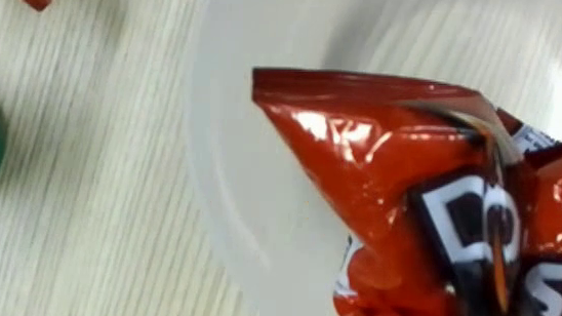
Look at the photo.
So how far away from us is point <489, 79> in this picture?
Around 33.4 centimeters.

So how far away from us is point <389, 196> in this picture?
Around 16.1 centimeters.

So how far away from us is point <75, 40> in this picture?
Around 36.2 centimeters.

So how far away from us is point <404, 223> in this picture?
Around 16.0 centimeters.

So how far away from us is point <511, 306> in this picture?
Around 14.2 centimeters.

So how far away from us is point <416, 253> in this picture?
Around 15.8 centimeters.

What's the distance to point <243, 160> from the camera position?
The depth is 28.9 centimeters.

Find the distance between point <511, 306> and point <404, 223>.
Around 2.9 centimeters.

